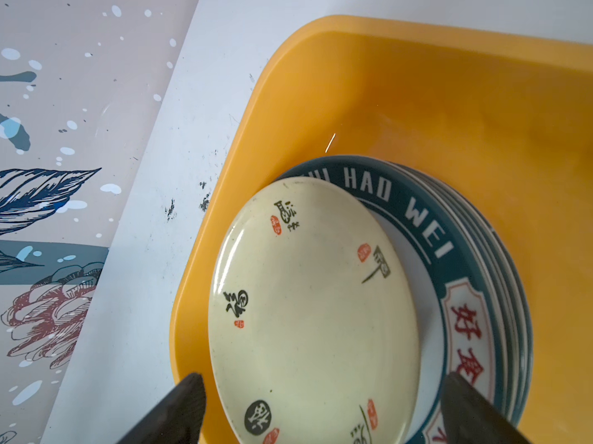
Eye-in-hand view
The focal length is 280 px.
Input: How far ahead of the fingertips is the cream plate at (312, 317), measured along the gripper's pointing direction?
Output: 2.0 in more.
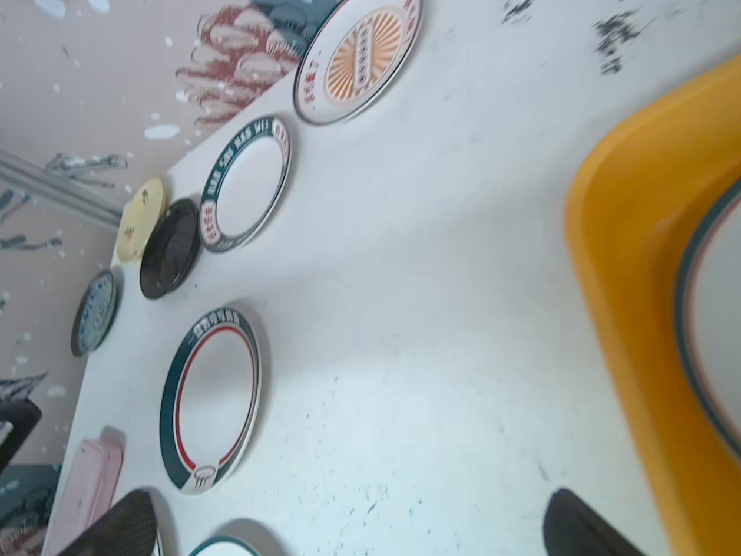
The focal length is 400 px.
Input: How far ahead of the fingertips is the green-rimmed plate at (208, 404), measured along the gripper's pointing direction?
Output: 10.9 in more.
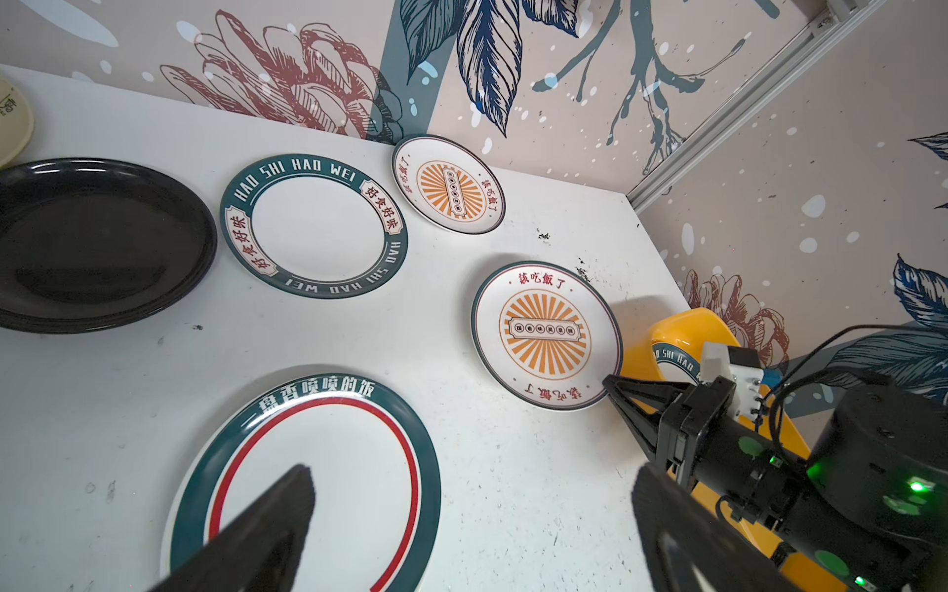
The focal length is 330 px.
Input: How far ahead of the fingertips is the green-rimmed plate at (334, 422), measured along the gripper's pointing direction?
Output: 5.7 in more.
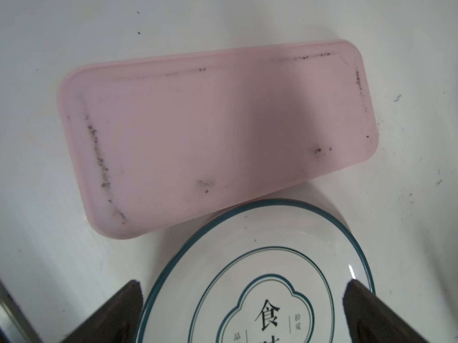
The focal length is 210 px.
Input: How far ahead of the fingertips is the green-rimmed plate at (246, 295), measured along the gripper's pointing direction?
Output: 1.5 in more.
